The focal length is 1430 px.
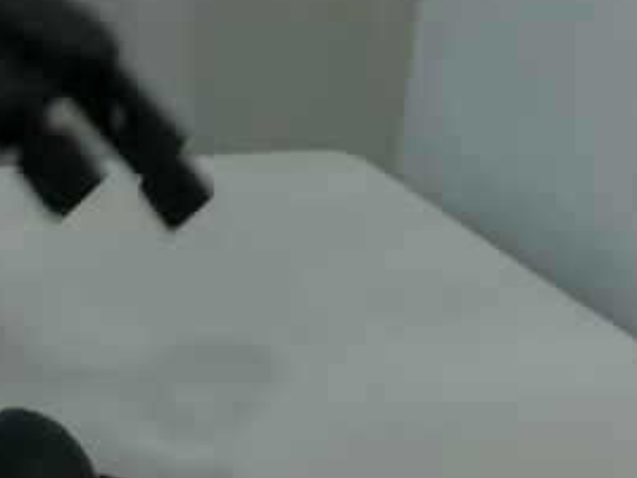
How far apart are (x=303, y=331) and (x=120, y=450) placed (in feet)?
0.46

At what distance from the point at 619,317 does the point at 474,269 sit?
0.08 meters

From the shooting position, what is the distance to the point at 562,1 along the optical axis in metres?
0.79

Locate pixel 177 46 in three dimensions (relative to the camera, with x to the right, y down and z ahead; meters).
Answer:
(-0.160, -0.217, 1.631)

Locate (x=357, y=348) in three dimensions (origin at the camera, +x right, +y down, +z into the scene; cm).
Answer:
(1.8, 5.0, 66.1)

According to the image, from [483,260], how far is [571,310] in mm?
67

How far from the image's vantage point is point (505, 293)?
2.410 ft

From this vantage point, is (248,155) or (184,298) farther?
(248,155)

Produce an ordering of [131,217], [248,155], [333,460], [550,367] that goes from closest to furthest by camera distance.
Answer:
[333,460] → [550,367] → [131,217] → [248,155]

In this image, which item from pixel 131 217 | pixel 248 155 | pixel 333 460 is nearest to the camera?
pixel 333 460

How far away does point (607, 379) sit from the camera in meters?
0.66

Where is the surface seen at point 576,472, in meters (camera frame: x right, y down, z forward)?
(0.103, 0.094, 0.576)

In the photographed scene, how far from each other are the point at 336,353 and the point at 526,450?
107mm

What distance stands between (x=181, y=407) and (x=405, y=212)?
0.28m

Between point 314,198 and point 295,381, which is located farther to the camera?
point 314,198

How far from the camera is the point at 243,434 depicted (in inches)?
22.72

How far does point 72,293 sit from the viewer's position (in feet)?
2.24

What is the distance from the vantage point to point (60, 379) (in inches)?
23.79

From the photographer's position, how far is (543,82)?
0.81 m

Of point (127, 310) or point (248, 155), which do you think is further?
point (248, 155)

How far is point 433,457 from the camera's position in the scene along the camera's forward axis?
0.57 meters

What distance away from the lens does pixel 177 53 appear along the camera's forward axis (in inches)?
64.26

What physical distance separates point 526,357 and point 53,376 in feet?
0.72
